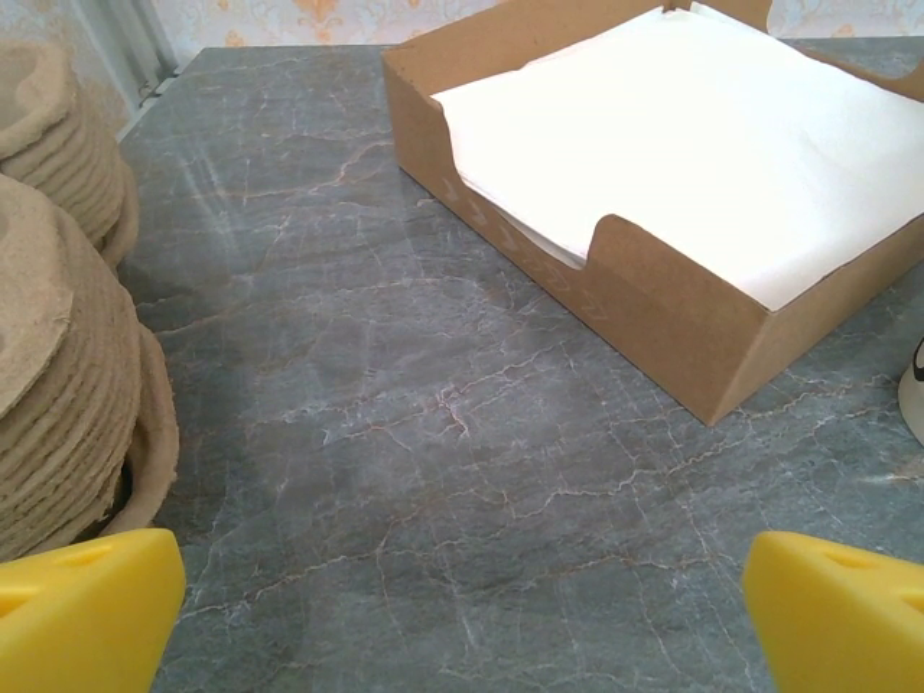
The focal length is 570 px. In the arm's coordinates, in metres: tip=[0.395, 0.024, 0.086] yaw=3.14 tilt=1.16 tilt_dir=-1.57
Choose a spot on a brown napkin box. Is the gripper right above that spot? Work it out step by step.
Brown napkin box: at (679, 275)
Where the gripper would land: (473, 661)
Gap right in the image ≈ 0.062 m
Gap up in the image ≈ 0.086 m
Image right, in the arm's axes = (cos(yaw), sin(yaw)) = (cos(3.14), sin(3.14)) = (-1.000, 0.002)
Image up, in the arm's axes = (-sin(yaw), cos(yaw)) = (-0.002, -1.000)
Move = gap right × image right + gap up × image up = 0.062 × (-1.000, 0.002) + 0.086 × (-0.002, -1.000) = (-0.062, -0.086) m
Goal = tip + move = (0.395, 0.024) + (-0.062, -0.086) = (0.333, -0.062) m
Distance to move = √((-0.062)² + (-0.086)²) = 0.106 m
Lined up (within 0.02 m)? 0.106 ≥ 0.02, so no
